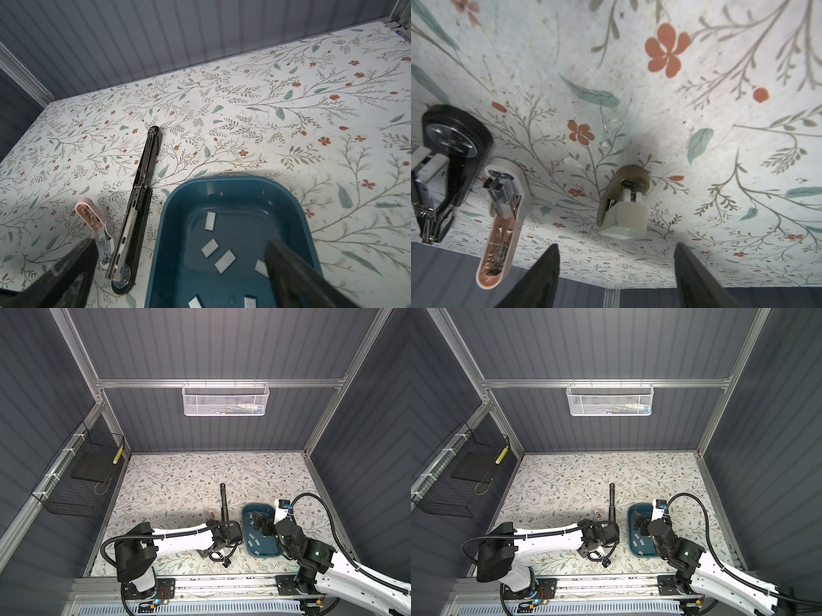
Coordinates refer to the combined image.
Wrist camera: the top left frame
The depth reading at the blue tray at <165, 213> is 8.9 inches.
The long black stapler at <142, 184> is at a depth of 12.1 inches.
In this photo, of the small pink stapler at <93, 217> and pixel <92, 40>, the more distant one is pixel <92, 40>.
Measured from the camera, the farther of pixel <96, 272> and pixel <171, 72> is pixel <171, 72>.
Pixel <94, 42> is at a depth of 20.7 inches.
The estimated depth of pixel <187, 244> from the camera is 10.1 inches.
